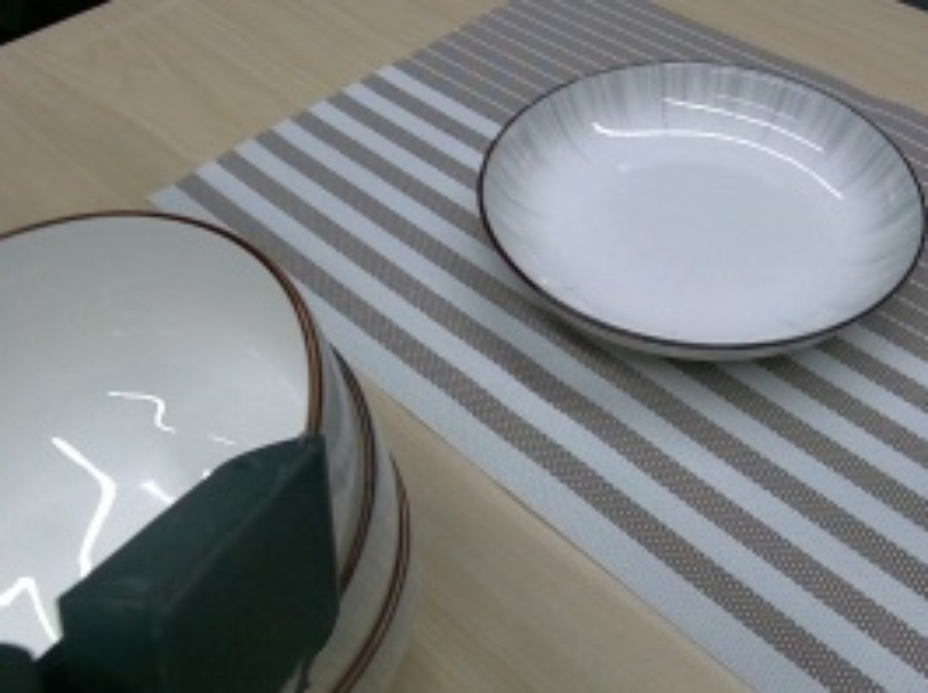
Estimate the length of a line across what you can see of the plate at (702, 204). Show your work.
Physical size: about 17.9 cm
Edge pixels: (481, 211), (922, 211)
Size in the image = 922 - 481 = 441 px
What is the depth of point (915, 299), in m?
0.321
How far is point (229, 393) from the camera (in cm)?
18.5
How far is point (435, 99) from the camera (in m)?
0.402
